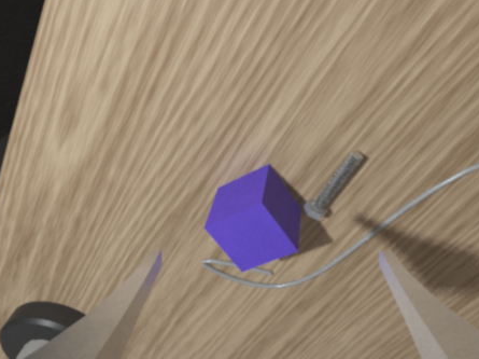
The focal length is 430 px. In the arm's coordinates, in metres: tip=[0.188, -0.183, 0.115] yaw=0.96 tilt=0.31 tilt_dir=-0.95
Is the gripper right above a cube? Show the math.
Cube: at (255, 219)
Where the gripper would land: (293, 97)
Error right in the picture ~ -0.017 m
Error up in the picture ~ -0.056 m
Picture right, in the arm's axes = (cos(yaw), sin(yaw)) = (cos(0.96), sin(0.96)) = (0.574, 0.819)
Picture up, in the arm's axes = (-sin(yaw), cos(yaw)) = (-0.819, 0.574)
Move = error right * picture right + error up * picture up = -0.017 * (0.574, 0.819) + (-0.056) * (-0.819, 0.574) = (0.036, -0.046) m
Target = tip + move = (0.188, -0.183) + (0.036, -0.046) = (0.224, -0.229) m
Length of the move = sqrt(0.036**2 + (-0.046)**2) = 0.058 m
Lined up (within 0.02 m)? 0.058 >= 0.02, so no
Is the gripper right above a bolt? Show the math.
Bolt: at (332, 187)
Where the gripper would land: (293, 97)
Error right in the picture ~ 0.024 m
Error up in the picture ~ -0.052 m
Picture right, in the arm's axes = (cos(yaw), sin(yaw)) = (cos(0.96), sin(0.96)) = (0.574, 0.819)
Picture up, in the arm's axes = (-sin(yaw), cos(yaw)) = (-0.819, 0.574)
Move = error right * picture right + error up * picture up = 0.024 * (0.574, 0.819) + (-0.052) * (-0.819, 0.574) = (0.056, -0.010) m
Target = tip + move = (0.188, -0.183) + (0.056, -0.010) = (0.244, -0.193) m
Length of the move = sqrt(0.056**2 + (-0.010)**2) = 0.057 m
Lined up (within 0.02 m)? 0.057 >= 0.02, so no
